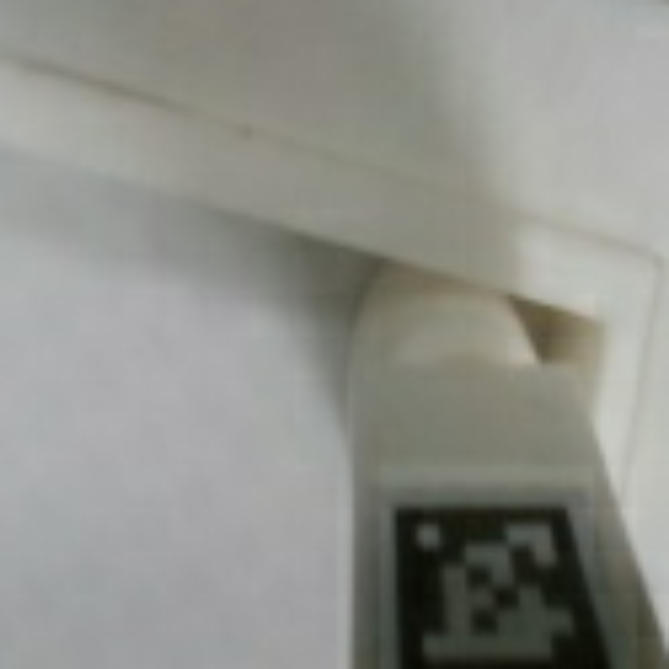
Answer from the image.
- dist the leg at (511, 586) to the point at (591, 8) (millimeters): 58
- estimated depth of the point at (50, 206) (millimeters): 148
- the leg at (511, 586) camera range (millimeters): 81
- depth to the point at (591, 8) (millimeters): 118
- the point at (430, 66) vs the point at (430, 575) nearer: point at (430, 575)
